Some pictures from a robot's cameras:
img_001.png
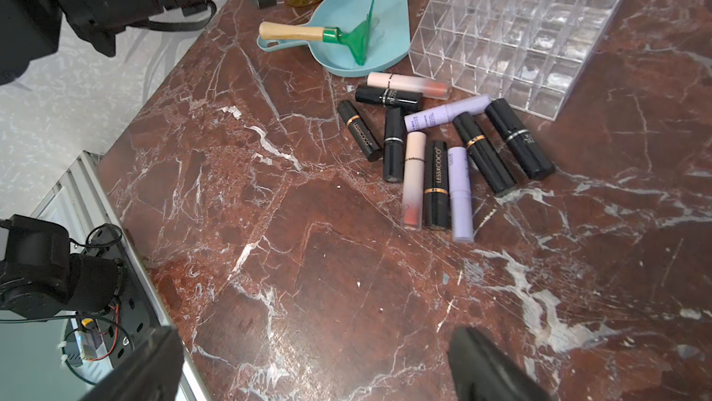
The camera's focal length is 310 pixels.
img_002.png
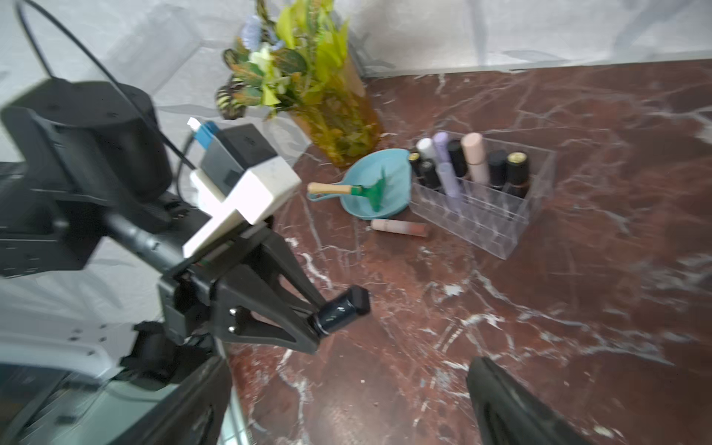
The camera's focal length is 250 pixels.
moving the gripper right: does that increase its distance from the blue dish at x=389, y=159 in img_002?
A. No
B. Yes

A

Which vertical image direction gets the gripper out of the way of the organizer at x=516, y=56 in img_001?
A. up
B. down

B

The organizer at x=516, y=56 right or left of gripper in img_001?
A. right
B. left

A

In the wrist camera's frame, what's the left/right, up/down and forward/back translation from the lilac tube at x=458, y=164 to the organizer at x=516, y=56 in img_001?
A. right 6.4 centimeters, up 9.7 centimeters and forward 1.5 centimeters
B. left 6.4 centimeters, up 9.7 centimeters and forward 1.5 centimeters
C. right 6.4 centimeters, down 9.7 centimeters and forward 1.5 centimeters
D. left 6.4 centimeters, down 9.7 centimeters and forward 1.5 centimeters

A

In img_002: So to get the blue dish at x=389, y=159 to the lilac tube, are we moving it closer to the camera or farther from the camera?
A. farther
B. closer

B

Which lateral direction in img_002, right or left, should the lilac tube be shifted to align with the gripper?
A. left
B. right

A

